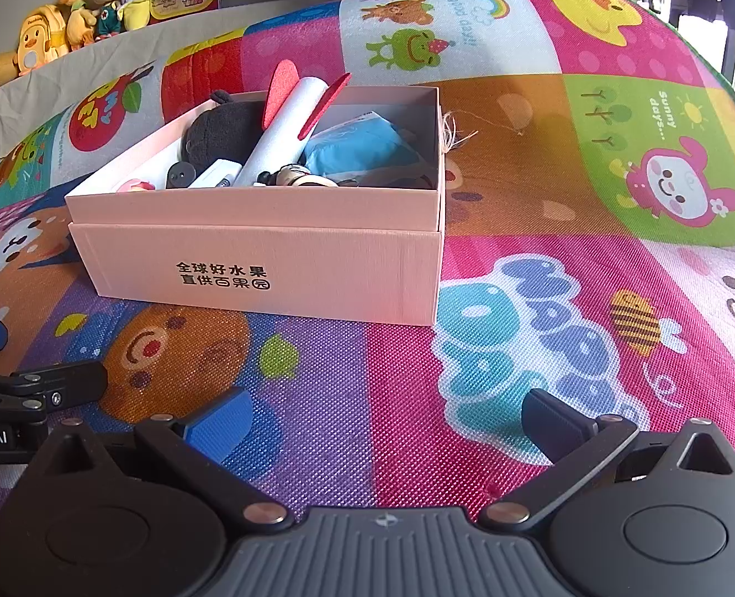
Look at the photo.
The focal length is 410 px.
Q: I need to know: is the blue pouch seen at [359, 149] nearer the camera than the pink cardboard box seen at [281, 276] is?
A: no
Q: I need to know: is the black plush toy seen at [226, 130] nearer the camera than the spot at [350, 184] is?
A: no
Q: I need to know: is the spot at [408, 487] nearer the camera than the spot at [319, 369] is?
A: yes
Q: I need to know: is the spot at [83, 201] nearer the camera than the spot at [380, 497] is?
A: no
Q: Along the viewing direction, how far away is the spot at [469, 366]? Answer in a sentence.
A: In this image, the depth of the spot at [469, 366] is roughly 173 mm.
Q: Work out how far the spot at [702, 322] is from the camera's viewpoint. Answer in a sentence.
A: Seen from the camera, the spot at [702, 322] lies at a depth of 185 mm.
Q: Distance, the spot at [408, 487] to the black plush toy seen at [226, 130]? Answer in a sentence.
A: The vector from the spot at [408, 487] to the black plush toy seen at [226, 130] has a length of 255 mm.
